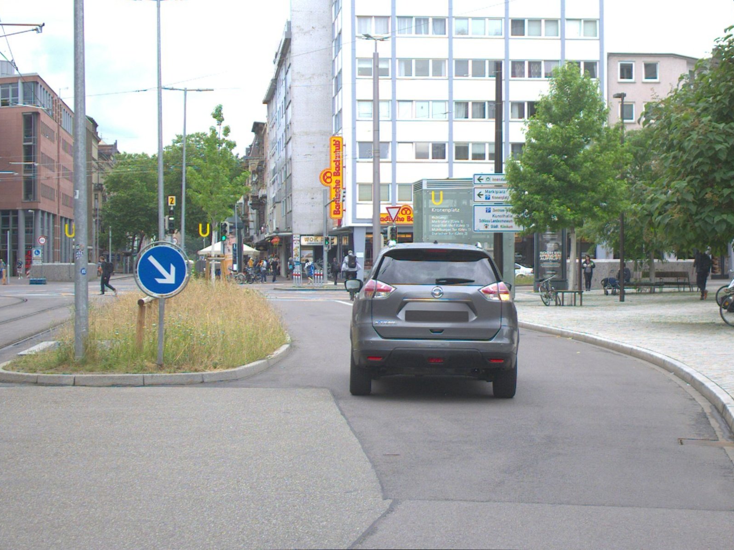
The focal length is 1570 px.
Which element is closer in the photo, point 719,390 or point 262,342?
point 719,390

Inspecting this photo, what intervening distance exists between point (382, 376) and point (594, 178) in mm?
33661

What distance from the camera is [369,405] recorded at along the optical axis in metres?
16.1

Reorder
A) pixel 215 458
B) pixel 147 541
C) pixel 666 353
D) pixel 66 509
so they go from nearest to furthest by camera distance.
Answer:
pixel 147 541
pixel 66 509
pixel 215 458
pixel 666 353

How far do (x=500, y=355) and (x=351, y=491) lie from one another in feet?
19.9

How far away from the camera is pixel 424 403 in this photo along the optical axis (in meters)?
16.6

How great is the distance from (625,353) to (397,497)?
54.2ft

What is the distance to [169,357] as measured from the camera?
761 inches

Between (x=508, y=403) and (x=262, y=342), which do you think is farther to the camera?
(x=262, y=342)

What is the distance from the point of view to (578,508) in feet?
31.2

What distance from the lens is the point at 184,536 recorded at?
8.32 metres

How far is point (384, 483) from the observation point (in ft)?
34.0

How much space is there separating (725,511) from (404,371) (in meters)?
6.98

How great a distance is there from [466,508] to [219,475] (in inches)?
82.7

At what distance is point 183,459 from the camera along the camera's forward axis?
1168cm

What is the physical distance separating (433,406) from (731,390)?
12.3ft

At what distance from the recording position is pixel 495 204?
54.0 meters

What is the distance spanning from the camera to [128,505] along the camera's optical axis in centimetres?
942

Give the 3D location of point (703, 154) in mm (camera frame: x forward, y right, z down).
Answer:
(31842, 6829, -2442)

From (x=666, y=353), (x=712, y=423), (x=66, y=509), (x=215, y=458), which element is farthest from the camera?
(x=666, y=353)

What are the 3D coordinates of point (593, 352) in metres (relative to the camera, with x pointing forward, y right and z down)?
(25.85, 3.73, 1.28)

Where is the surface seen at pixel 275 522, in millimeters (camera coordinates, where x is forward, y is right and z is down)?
(8821, -512, 1378)

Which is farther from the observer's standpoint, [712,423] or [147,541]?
[712,423]
